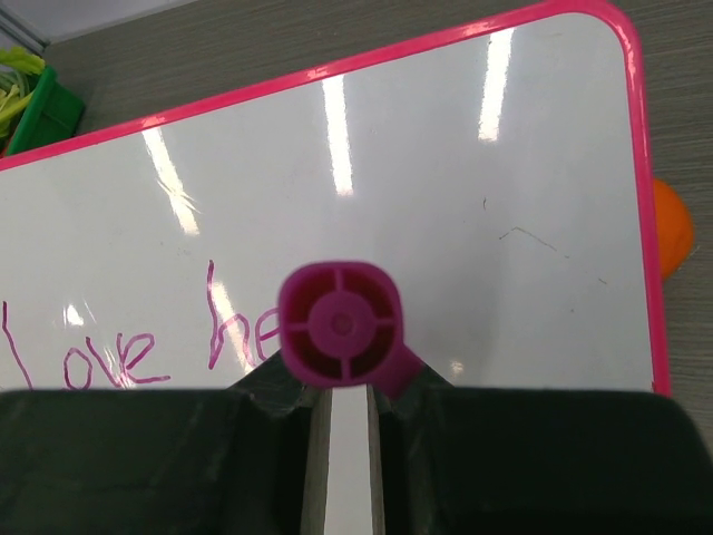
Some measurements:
distance camera the spot at pixel column 269, row 69
(Unit: inches) 18.4
distance camera the magenta marker @ column 340, row 323
(Unit: inches) 2.6
distance camera the spot at pixel column 559, row 120
(Unit: inches) 6.6
distance camera the spot at pixel column 265, row 103
(Unit: inches) 7.5
